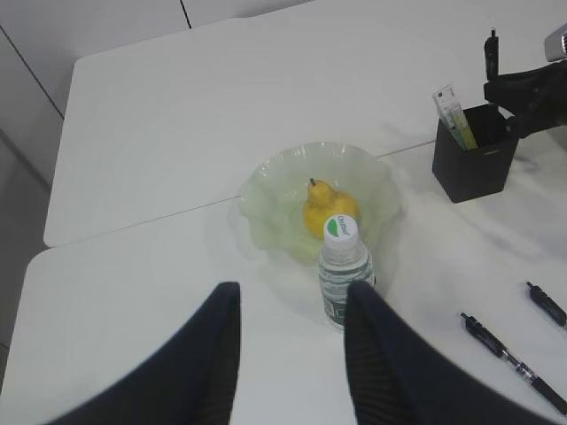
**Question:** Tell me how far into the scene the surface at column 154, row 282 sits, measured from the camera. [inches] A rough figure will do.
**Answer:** approximately 24 in

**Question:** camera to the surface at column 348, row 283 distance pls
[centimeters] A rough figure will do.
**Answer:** approximately 43 cm

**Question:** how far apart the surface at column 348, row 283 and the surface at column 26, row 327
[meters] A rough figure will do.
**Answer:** approximately 0.45 m

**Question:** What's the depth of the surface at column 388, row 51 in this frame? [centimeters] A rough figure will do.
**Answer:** approximately 89 cm

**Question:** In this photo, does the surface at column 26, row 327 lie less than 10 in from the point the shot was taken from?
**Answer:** no

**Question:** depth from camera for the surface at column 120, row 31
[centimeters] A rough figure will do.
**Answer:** approximately 106 cm

